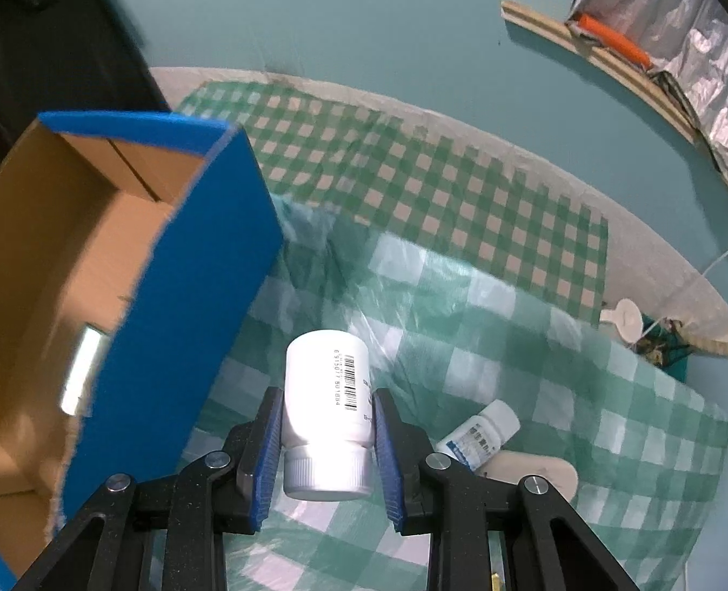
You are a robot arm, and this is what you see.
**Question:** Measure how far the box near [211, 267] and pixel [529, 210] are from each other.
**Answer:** 67.0 cm

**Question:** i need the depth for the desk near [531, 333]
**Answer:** 20.9 cm

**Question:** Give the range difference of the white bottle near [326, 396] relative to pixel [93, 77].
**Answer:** -46.7 cm

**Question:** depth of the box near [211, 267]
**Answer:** 14.2 cm

